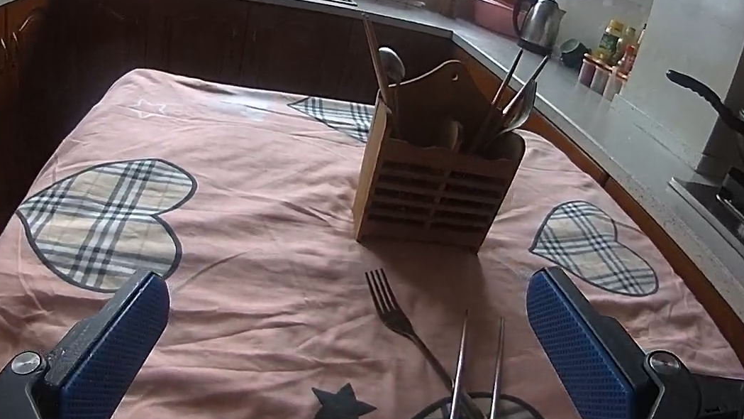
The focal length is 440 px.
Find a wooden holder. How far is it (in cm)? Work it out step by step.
Pixel: (434, 187)
Edges: (425, 242), (462, 64)
Size in the image = √((462 − 425)² + (242 − 64)²) = 182 px
Real size ≈ 18.9 cm
Distance from the camera = focal length × real size / size in the image = 440 × 18.9 / 182 = 45.7 cm
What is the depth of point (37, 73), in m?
1.23
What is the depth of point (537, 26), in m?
1.54
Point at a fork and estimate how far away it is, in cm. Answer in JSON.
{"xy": [398, 323], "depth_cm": 34.9}
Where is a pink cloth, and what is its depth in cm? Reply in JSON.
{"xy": [258, 248], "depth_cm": 39.5}
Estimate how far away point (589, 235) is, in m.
0.52
